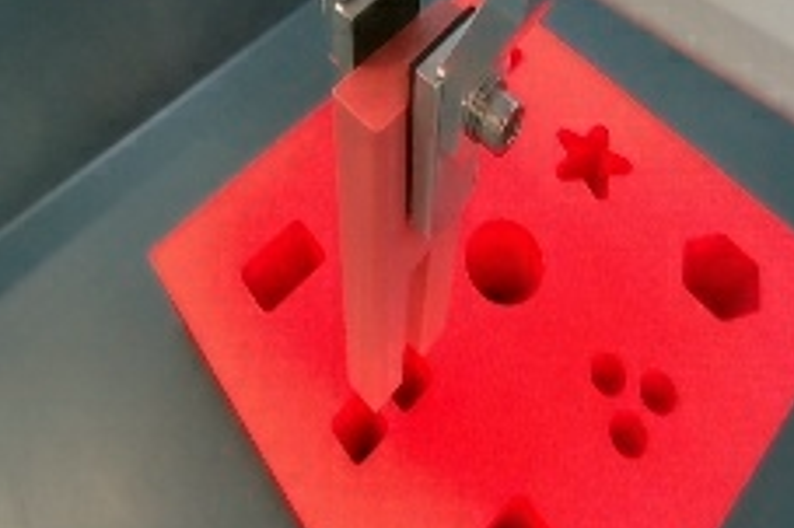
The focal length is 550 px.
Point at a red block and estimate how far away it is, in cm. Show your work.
Pixel: (627, 333)
Edge pixels: (299, 513), (781, 228)
Span in the image = sqrt((781 - 299)^2 + (513 - 228)^2) = 560 px
True span: about 23.3 cm
Distance from the camera = focal length * true span / span in the image = 550 * 23.3 / 560 = 22.9 cm
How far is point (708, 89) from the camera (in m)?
0.353
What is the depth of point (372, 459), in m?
0.212
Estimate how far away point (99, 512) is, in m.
0.256
